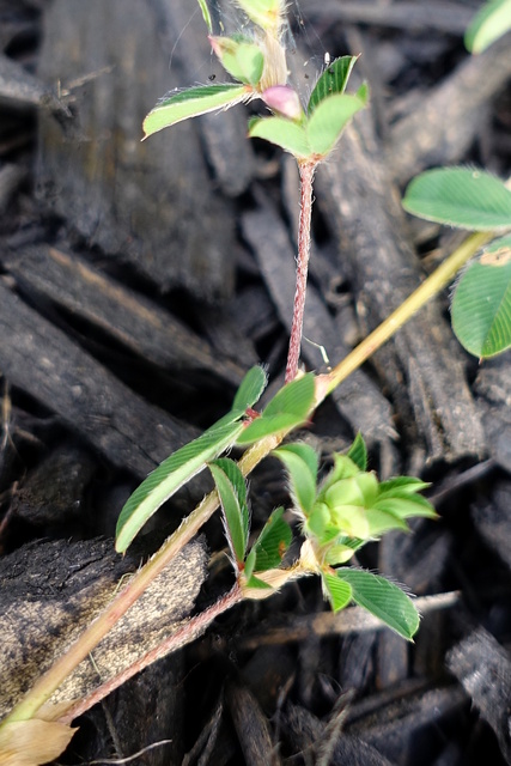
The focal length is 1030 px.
What depth does the camera see the wood chip seen at (387, 287) at? 129 mm.
How far does the camera sit from the green leaf seen at (171, 479)? 97 mm.
What is the Euclidean distance between the plant stem seen at (302, 268) and the green leaf seen at (171, 479)? 24 mm.
Okay, and how long is the green leaf seen at (171, 479)? 16 mm.
How long is the plant stem seen at (302, 268) at its longest point? 22 mm.
How wide does the hand have to open to take the green stem seen at (405, 311)? 2 mm.
